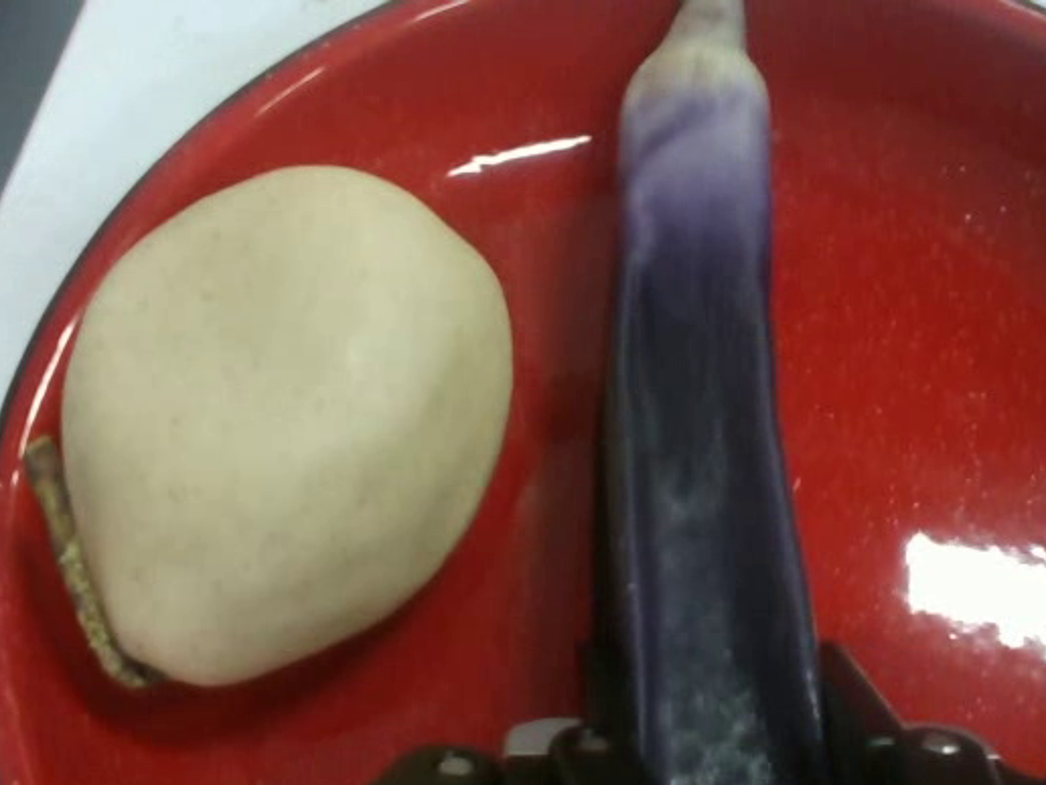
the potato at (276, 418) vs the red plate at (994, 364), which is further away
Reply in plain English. I think the red plate.
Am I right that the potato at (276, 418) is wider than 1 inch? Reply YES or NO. YES
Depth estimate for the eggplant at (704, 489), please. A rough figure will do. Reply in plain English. 7 inches or so.
